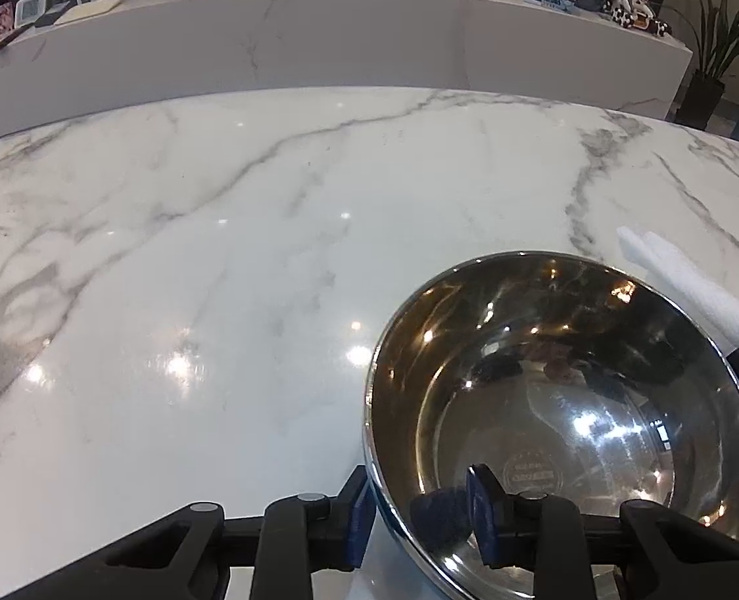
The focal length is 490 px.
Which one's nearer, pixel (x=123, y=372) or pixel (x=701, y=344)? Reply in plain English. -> The nearer one is pixel (x=701, y=344).
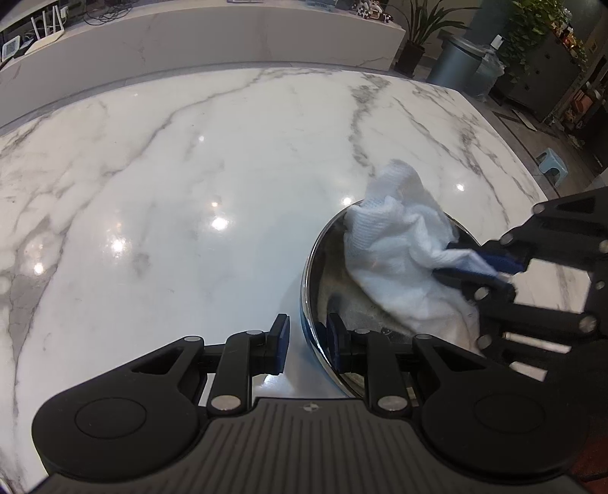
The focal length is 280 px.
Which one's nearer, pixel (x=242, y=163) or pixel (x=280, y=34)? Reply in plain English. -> The nearer one is pixel (x=242, y=163).
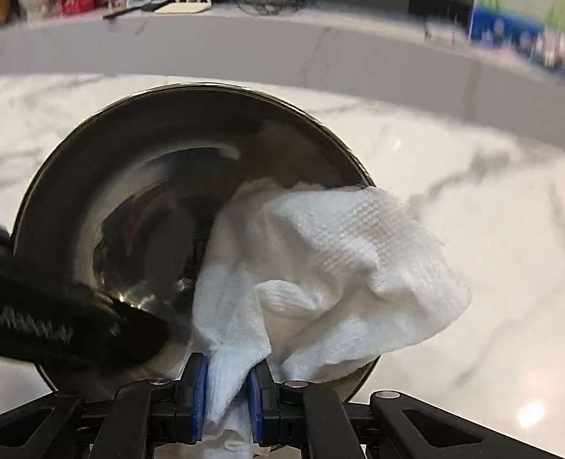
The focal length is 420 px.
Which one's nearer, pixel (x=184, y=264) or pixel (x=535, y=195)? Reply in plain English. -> The nearer one is pixel (x=184, y=264).
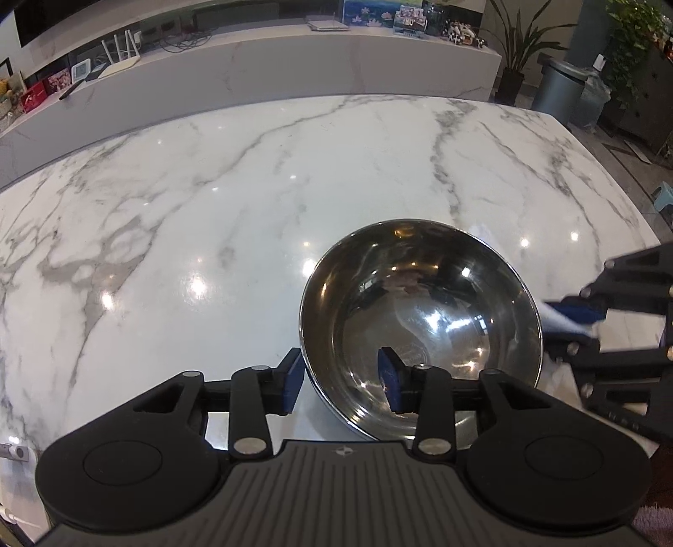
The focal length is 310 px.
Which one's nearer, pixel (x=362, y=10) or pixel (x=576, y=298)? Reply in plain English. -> The nearer one is pixel (x=576, y=298).
